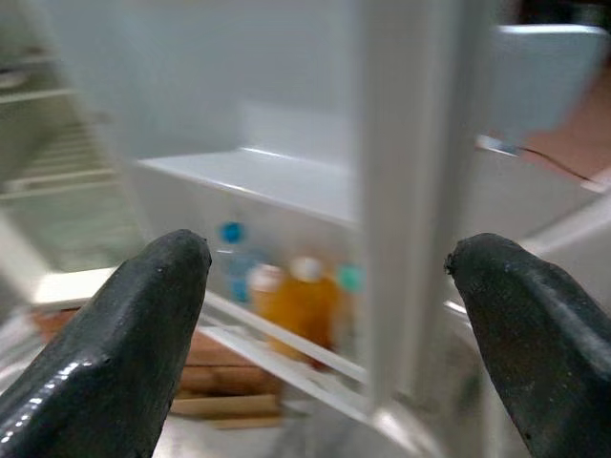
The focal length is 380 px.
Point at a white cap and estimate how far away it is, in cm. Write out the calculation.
Pixel: (306, 269)
Edge pixels: (306, 257), (306, 281)
Apparent size = 281 - 257 = 24 px
Physical size ≈ 3.1 cm
Depth = focal length · physical size / apparent size = 380 · 3.1 / 24 = 49.1 cm
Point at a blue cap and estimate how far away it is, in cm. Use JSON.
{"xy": [230, 231], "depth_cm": 50.4}
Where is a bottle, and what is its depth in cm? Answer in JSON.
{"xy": [236, 260], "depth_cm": 53.5}
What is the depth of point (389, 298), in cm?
34.4
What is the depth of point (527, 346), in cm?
7.1
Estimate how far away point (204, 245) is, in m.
0.099
